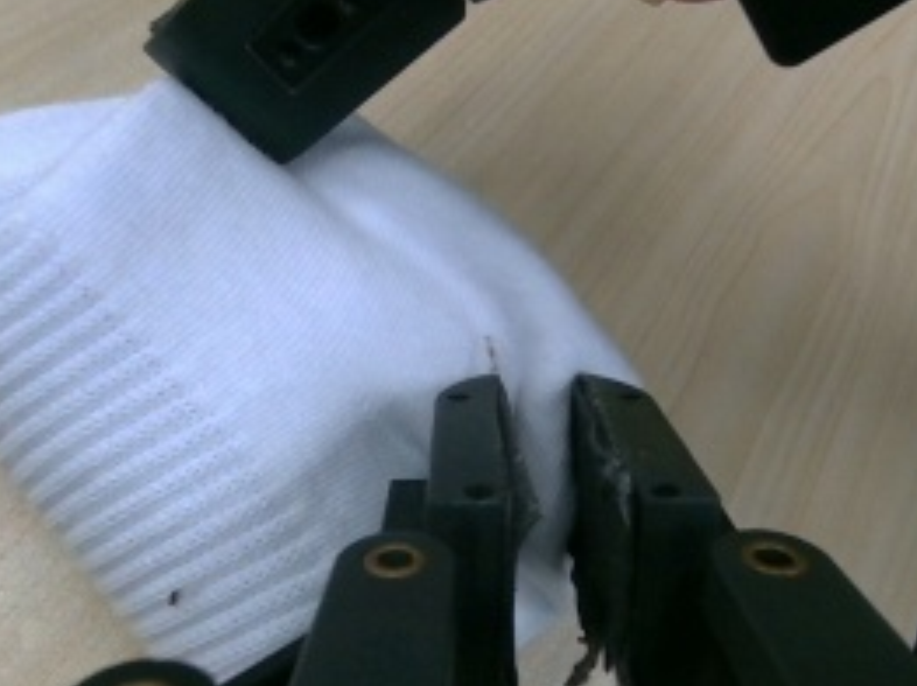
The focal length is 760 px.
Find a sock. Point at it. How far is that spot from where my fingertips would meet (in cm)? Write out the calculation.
Where the fingertips would meet: at (540, 435), depth ≈ 11.4 cm
Sock: at (208, 365), depth ≈ 9.5 cm
Ahead = object depth - fingertip depth = 9.5 - 11.4 = -1.9 cm
Right of the fingertips ≈ -4.3 cm
Down from the fingertips ≈ -1.0 cm
Total distance = √(ahead² + right² + down²) = √((-1.9)² + (-4.3)² + (-1.0)²) = 4.8 cm
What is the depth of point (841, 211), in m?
0.210
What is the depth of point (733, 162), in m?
0.200
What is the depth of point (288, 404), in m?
0.097
